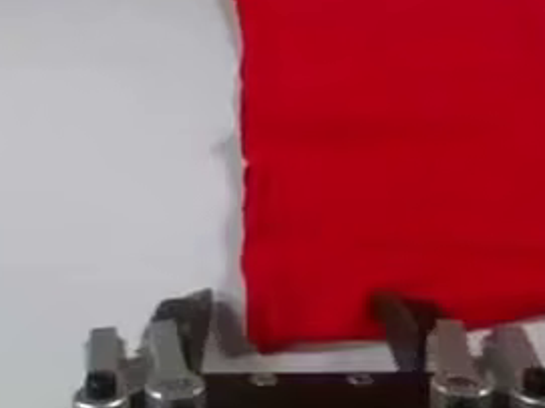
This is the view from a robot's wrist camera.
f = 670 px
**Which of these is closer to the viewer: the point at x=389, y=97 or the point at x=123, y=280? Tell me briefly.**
The nearer one is the point at x=123, y=280.

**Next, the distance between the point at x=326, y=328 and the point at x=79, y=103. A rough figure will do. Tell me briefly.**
Somewhere around 22 centimetres.

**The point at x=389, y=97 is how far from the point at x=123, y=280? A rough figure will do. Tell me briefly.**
~19 centimetres

